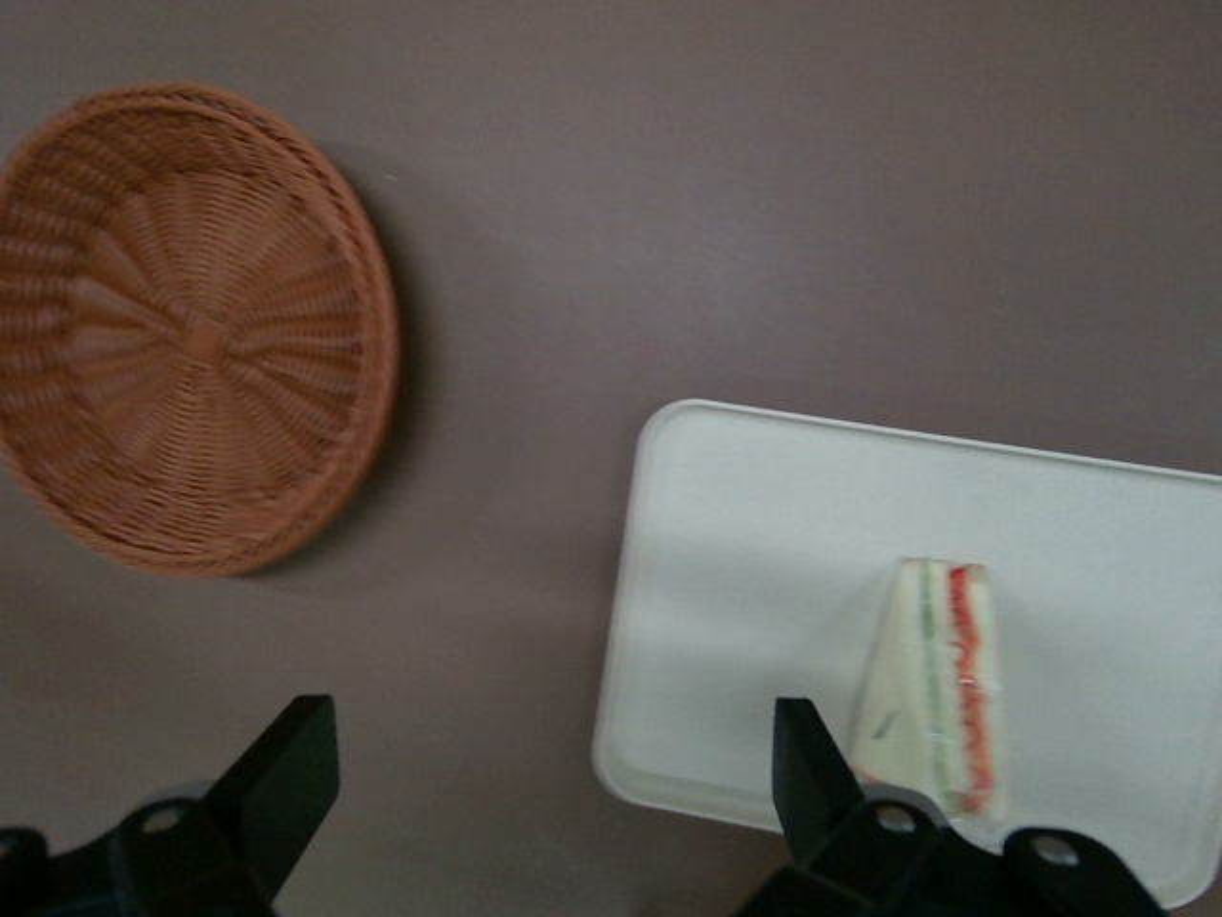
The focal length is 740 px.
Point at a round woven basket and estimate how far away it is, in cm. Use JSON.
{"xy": [182, 327], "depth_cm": 48.5}
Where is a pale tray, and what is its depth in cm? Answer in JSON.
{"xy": [764, 554], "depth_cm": 46.1}
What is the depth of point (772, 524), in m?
0.46
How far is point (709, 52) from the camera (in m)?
0.43
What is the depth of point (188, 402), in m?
0.49
